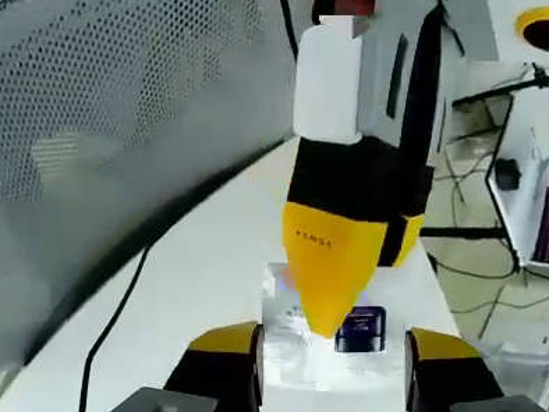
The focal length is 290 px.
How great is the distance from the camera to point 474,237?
0.704 metres

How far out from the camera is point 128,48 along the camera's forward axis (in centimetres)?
12.5

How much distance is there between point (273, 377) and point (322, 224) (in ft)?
0.303

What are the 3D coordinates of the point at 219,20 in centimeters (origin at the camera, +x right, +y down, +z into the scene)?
(-3.7, -10.7, 14.6)

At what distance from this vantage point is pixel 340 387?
11.7 cm

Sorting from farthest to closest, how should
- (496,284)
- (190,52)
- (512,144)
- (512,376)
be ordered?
(496,284)
(512,376)
(512,144)
(190,52)

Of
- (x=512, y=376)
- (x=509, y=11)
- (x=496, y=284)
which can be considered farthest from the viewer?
(x=496, y=284)

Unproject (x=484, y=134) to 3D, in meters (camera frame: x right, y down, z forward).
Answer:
(1.447, -0.504, 1.641)

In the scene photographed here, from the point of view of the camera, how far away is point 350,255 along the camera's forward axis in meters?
0.075

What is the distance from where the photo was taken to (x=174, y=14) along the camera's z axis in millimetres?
123

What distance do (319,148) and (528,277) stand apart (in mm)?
3862

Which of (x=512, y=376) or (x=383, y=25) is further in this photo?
(x=512, y=376)

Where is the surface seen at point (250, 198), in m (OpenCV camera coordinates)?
(-0.027, -0.008, 0.324)

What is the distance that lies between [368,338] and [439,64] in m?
0.120

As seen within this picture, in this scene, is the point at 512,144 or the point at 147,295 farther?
the point at 512,144

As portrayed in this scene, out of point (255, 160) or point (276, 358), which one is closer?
point (276, 358)

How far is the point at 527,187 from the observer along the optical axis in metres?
0.469

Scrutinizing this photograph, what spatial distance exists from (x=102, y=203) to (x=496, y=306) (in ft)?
9.975

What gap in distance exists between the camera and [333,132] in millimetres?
70

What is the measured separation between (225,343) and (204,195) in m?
0.249

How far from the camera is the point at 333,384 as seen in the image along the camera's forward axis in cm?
11.8

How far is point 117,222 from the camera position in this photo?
0.260 m

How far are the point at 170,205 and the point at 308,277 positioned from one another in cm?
24.1
